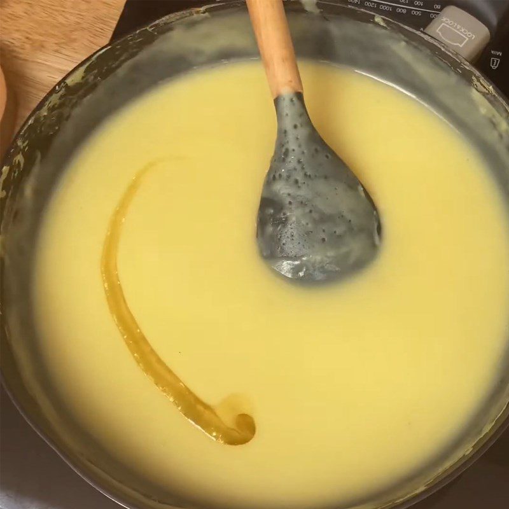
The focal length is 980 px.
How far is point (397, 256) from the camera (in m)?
0.54
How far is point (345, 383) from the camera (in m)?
0.51
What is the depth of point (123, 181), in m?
0.56
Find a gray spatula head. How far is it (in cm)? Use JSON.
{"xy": [312, 205], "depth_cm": 51.5}
